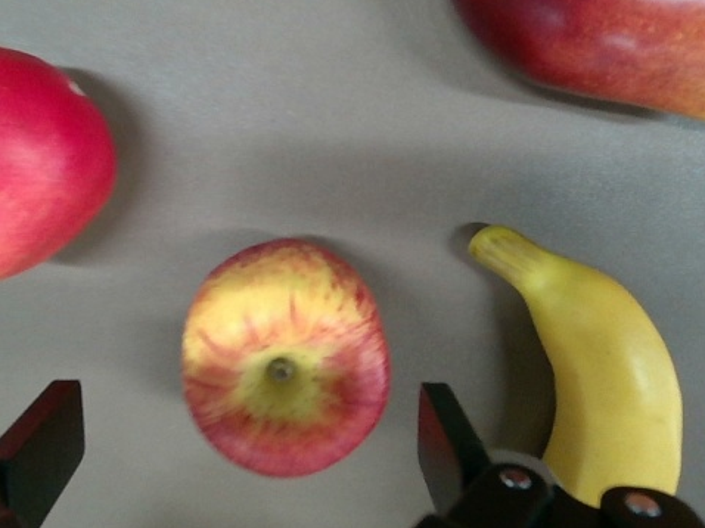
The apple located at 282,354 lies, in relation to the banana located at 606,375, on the left side of it in the image.
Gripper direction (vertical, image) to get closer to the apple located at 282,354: up.
